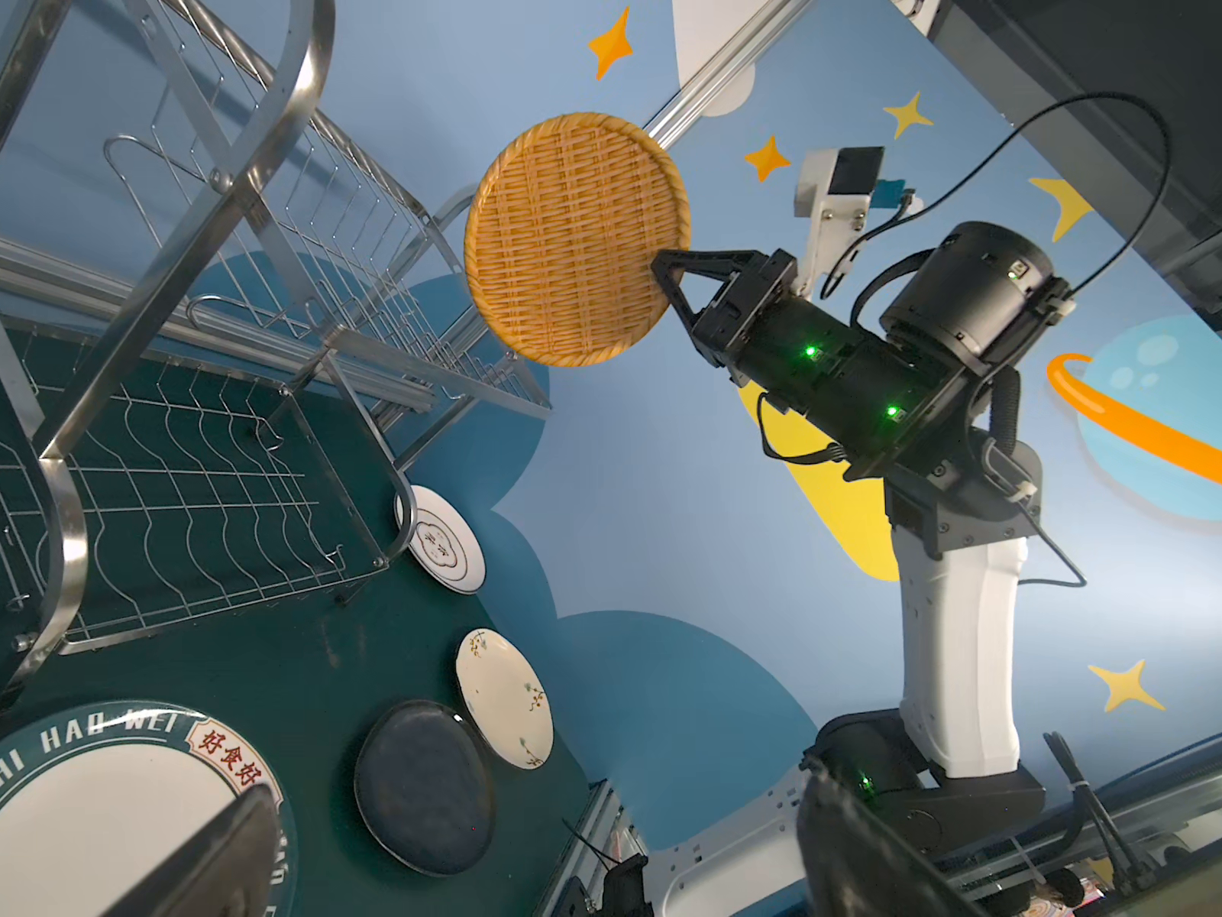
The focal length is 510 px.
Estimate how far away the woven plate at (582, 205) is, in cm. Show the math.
Physical size ≈ 14.5 cm
Edge pixels: (474, 203), (649, 265)
Size in the image = √((649 − 474)² + (265 − 203)²) = 186 px
Distance from the camera = focal length × physical size ÷ size in the image = 510 × 14.5 ÷ 186 = 39.8 cm
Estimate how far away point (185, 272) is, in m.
0.23
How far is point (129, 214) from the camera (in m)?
0.46
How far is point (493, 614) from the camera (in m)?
0.93
